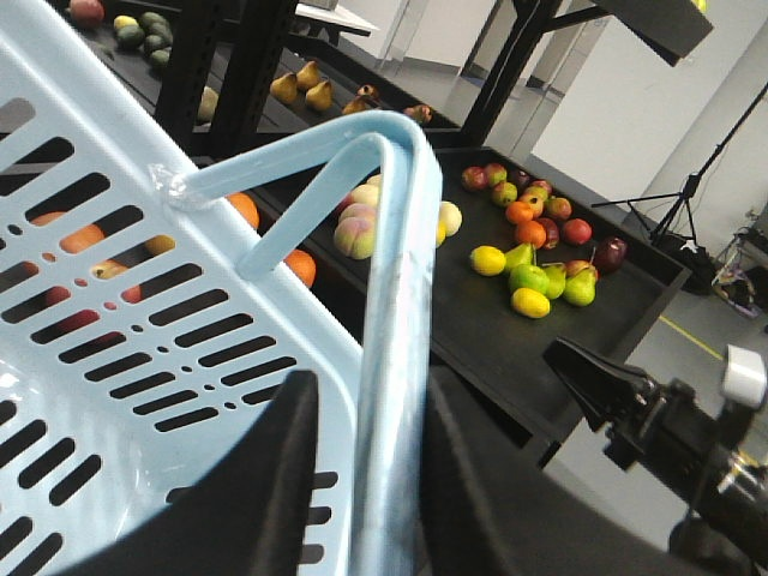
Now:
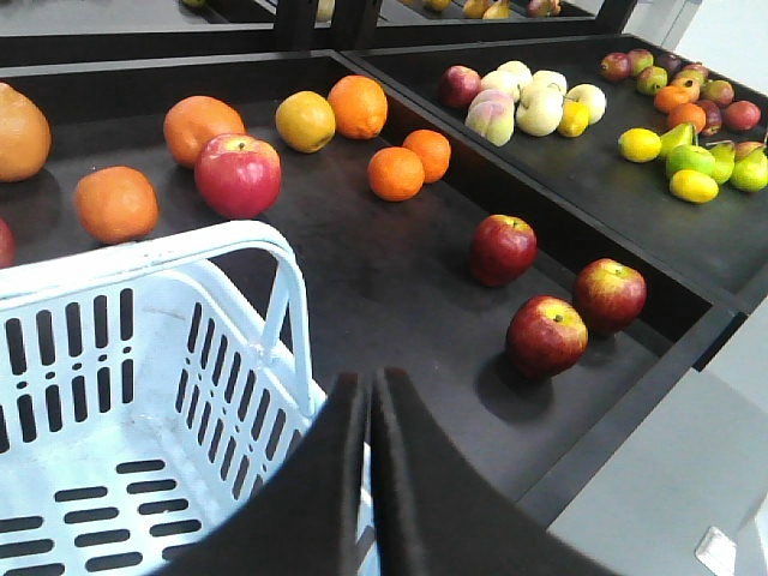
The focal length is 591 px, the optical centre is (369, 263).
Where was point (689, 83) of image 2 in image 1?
[534, 200]
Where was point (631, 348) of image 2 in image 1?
hidden
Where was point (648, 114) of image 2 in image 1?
[500, 224]
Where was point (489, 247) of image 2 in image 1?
hidden
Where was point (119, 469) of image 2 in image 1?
out of view
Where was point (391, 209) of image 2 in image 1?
hidden
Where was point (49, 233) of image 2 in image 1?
out of view
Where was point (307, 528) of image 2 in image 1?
on the gripper
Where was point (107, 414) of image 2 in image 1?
out of view
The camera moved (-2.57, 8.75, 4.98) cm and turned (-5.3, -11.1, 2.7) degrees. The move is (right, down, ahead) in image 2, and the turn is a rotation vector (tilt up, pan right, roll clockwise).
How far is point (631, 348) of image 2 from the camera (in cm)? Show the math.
In image 1: hidden, so can't triangulate
Depth by eye ≈ 69.1 cm
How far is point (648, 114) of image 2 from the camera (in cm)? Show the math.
In image 1: (500, 224)
Lens distortion: small
With the camera's turn undone = (500, 224) rotated by (5.3, 11.1, -2.7) degrees = (626, 155)
Disparity in y = 155 − 114 = 41 px
Pixels from centre = 155 − 263 = -108 px
Depth = (focal length × move down − pixels from centre × move ahead) / disparity = (591 × 8.75 − (-108) × 4.98) / 41 = (5171.25 − (-537.84)) / 41 = 5709.09 / 41 = 139.2 cm
